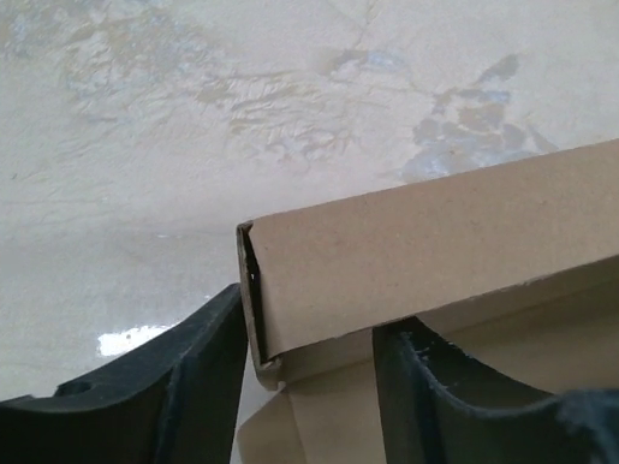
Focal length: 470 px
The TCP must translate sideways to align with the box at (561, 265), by 6.1 centimetres right.
